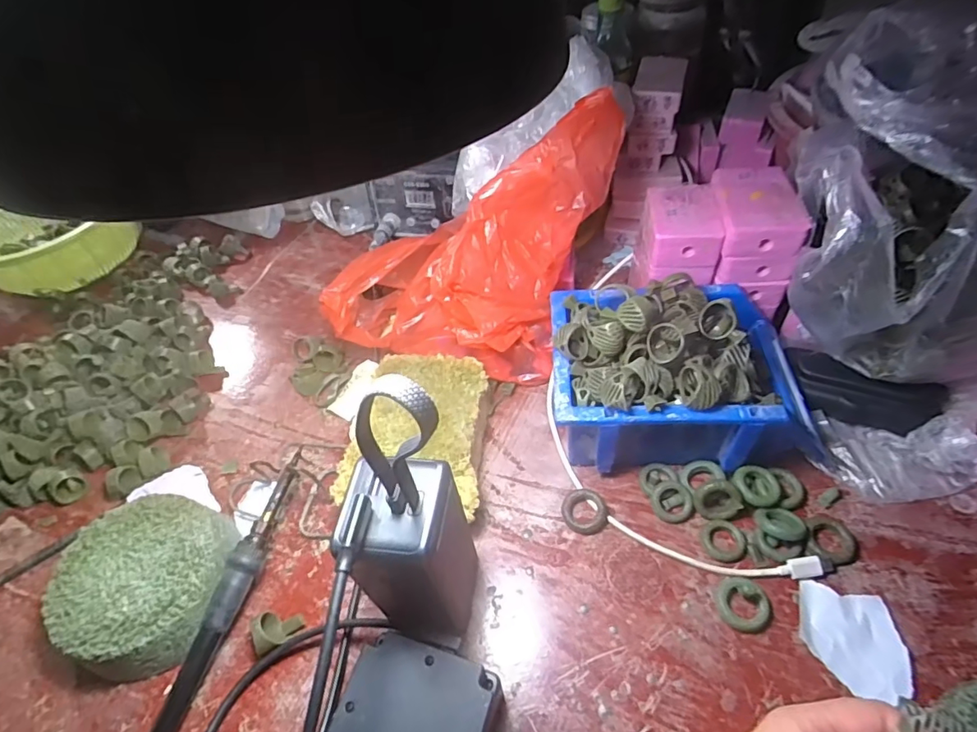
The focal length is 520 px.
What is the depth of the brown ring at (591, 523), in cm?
37.2
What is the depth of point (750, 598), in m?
0.320
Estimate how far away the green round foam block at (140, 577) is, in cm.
34.6
